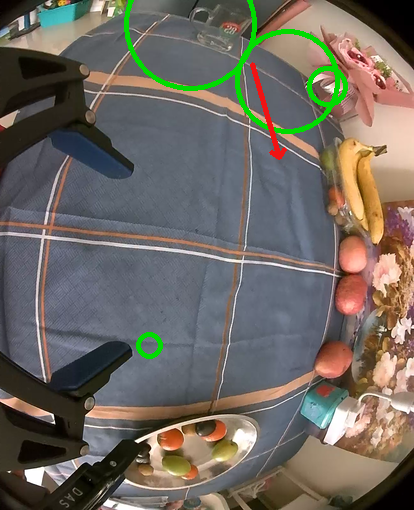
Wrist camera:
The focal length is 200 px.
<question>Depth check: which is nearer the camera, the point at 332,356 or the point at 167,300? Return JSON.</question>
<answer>{"estimate": "point at 167,300"}</answer>
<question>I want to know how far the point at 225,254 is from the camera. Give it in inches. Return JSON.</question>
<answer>{"estimate_in": 8.7}</answer>
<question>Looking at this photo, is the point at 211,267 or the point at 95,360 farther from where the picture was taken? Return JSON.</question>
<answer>{"estimate": "point at 211,267"}</answer>
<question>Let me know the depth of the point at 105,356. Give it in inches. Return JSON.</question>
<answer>{"estimate_in": 3.4}</answer>
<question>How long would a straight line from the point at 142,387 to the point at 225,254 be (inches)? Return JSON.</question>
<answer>{"estimate_in": 7.2}</answer>
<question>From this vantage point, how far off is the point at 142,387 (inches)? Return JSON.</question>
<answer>{"estimate_in": 7.3}</answer>
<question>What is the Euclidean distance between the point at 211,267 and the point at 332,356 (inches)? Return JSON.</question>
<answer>{"estimate_in": 11.4}</answer>
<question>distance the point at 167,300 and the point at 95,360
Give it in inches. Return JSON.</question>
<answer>{"estimate_in": 4.7}</answer>
